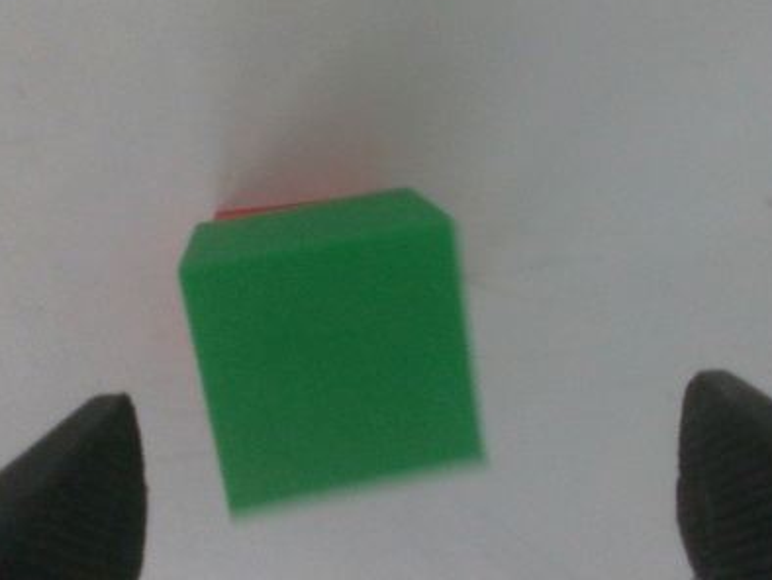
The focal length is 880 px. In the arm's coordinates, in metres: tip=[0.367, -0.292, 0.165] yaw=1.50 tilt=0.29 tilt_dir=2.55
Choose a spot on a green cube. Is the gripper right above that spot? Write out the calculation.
Green cube: pixel (330, 345)
Going straight down, the gripper lands at: (391, 369)
Offset right in the picture ≈ -0.010 m
Offset up in the picture ≈ 0.006 m
Picture right, in the arm's axes = (cos(yaw), sin(yaw)) = (cos(1.50), sin(1.50)) = (0.071, 0.997)
Picture up, in the arm's axes = (-sin(yaw), cos(yaw)) = (-0.997, 0.071)
Move = offset right × picture right + offset up × picture up = -0.010 × (0.071, 0.997) + 0.006 × (-0.997, 0.071) = (-0.007, -0.010) m
New position = tip + move = (0.367, -0.292) + (-0.007, -0.010) = (0.360, -0.302) m
Distance to move = √((-0.007)² + (-0.010)²) = 0.012 m
Lined up (within 0.02 m)? 0.012 < 0.02, so yes
